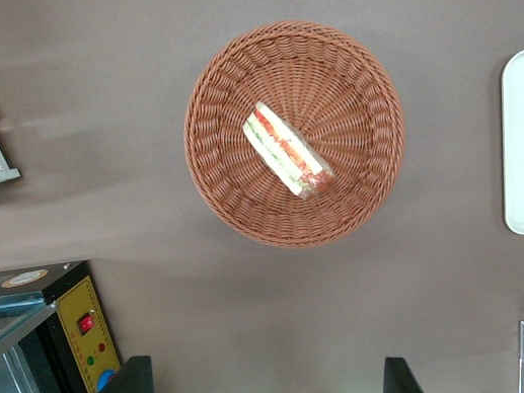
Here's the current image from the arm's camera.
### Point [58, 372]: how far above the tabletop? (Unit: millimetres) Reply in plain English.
Its height is 126 mm.

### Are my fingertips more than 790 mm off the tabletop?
No

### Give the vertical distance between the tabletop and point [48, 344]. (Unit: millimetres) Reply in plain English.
It's 127 mm up.

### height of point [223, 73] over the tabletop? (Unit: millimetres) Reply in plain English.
Its height is 43 mm.

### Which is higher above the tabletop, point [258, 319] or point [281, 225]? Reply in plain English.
It's point [281, 225].

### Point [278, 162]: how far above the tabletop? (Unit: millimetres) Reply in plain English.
Its height is 99 mm.

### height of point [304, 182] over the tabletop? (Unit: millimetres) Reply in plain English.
Its height is 129 mm.

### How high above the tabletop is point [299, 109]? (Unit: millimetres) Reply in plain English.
Its height is 18 mm.

